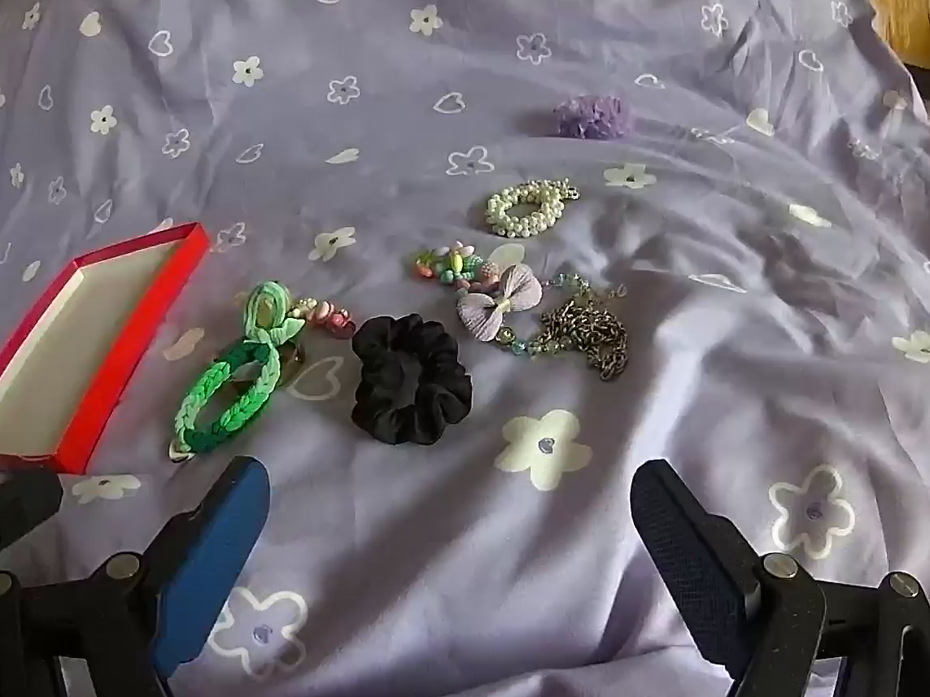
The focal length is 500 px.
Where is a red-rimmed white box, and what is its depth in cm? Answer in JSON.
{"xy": [39, 407], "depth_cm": 33.2}
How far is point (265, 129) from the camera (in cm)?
57.6
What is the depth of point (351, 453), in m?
0.23
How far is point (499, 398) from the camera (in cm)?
24.2
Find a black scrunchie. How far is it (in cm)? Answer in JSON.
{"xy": [442, 399], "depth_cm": 22.7}
